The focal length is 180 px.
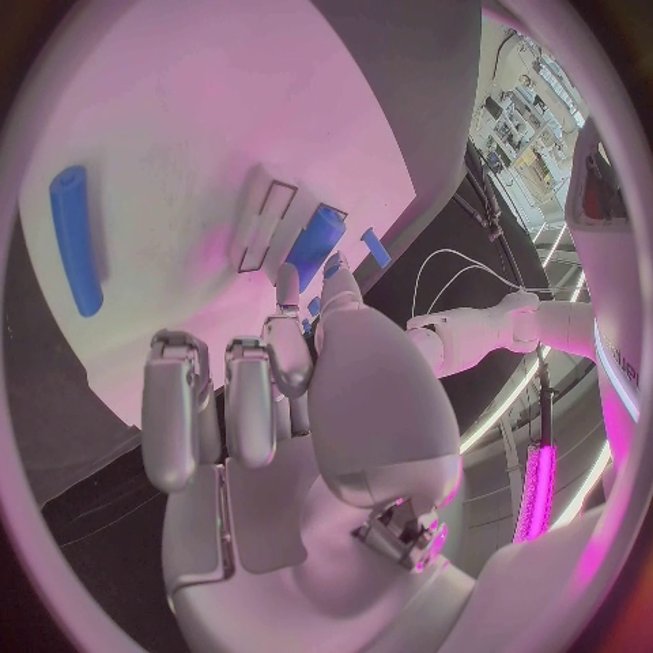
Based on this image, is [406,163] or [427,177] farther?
[427,177]

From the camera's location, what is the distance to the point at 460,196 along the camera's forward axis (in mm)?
504

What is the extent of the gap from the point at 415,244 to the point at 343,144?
669 millimetres

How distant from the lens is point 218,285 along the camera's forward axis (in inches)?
4.86

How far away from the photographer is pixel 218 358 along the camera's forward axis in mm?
211

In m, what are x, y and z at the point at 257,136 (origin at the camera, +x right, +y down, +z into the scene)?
(-0.029, -0.071, 0.065)

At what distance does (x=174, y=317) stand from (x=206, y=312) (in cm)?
2.8

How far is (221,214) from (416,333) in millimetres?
343

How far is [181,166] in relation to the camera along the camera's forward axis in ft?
0.169

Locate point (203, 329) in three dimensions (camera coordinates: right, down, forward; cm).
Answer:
(-10.6, 0.3, 14.7)

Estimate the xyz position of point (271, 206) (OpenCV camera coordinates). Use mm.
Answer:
(-27, -54, 93)

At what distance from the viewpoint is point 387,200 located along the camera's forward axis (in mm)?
205

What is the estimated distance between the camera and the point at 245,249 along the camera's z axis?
0.348ft

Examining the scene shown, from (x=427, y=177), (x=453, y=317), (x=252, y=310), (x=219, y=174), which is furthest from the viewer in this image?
(x=453, y=317)

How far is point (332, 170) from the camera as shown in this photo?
4.48 inches

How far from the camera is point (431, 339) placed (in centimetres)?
30.7

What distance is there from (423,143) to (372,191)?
0.087 metres

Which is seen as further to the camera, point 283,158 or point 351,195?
point 351,195

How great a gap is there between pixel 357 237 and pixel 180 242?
208 mm

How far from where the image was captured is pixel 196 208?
0.232 ft

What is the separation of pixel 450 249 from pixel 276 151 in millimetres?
735

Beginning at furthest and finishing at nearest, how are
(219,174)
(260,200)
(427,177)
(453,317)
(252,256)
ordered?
(453,317) → (427,177) → (252,256) → (260,200) → (219,174)

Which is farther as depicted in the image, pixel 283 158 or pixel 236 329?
pixel 236 329
